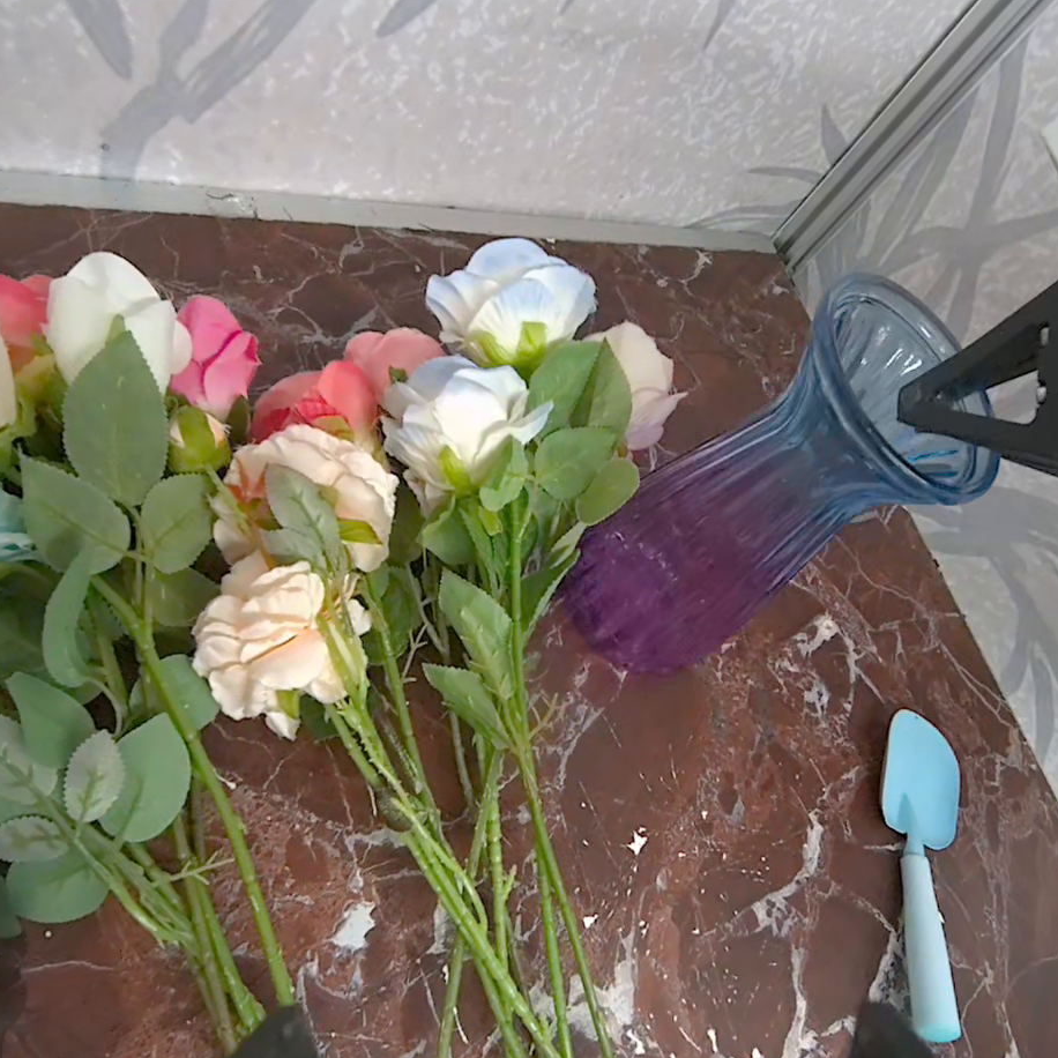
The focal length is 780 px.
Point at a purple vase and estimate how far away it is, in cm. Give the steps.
Position in the image: (781, 455)
Edges: (630, 669), (956, 342)
Size in the image = √((956 − 630)² + (669 − 342)²) = 462 px
True size ≈ 23.2 cm
Distance = focal length × true size / size in the image = 780 × 23.2 / 462 = 39.2 cm
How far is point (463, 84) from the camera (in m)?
0.49
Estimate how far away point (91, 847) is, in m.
0.27
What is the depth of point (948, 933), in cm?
52.5
